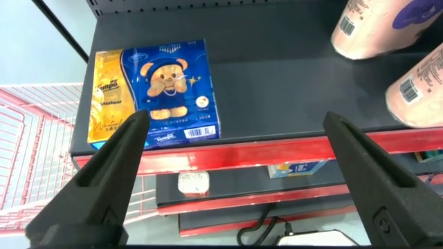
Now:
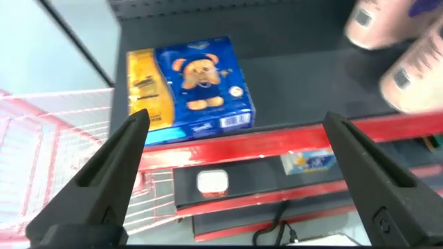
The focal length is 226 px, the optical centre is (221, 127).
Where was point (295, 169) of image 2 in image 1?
[278, 173]
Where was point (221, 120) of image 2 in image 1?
[185, 131]
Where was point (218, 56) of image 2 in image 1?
[188, 61]
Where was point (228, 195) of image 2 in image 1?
[210, 195]
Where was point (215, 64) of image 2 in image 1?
[183, 70]
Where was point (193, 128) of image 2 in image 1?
[156, 138]
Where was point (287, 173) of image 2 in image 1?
[271, 176]
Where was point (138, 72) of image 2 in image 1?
[104, 75]
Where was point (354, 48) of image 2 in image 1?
[337, 57]
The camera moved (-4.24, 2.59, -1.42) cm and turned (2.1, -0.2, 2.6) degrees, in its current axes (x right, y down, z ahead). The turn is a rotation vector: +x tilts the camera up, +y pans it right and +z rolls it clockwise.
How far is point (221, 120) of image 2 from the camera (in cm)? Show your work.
Match in image 1: (185, 131)
Lens distortion: small
Without the rotation = (185, 131) rotated by (-2.1, 0.2, -2.6) degrees = (186, 141)
Disparity in x = 186 - 221 = -35 px
Pixels from centre = 186 - 221 = -35 px
Depth = (focal length · move right - pixels from centre · move ahead) / disparity = (226 · (-4.24) - (-35) · (-1.42)) / (-35) = (-958.24 - 49.7) / (-35) = -1007.94 / (-35) = 28.8 cm
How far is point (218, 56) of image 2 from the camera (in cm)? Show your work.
Match in image 1: (188, 61)
Lens distortion: small
Without the rotation = (188, 61) rotated by (-2.1, 0.2, -2.6) degrees = (186, 71)
Disparity in x = 186 - 218 = -32 px
Pixels from centre = 186 - 221 = -35 px
Depth = (focal length · move right - pixels from centre · move ahead) / disparity = (226 · (-4.24) - (-35) · (-1.42)) / (-32) = (-958.24 - 49.7) / (-32) = -1007.94 / (-32) = 31.5 cm
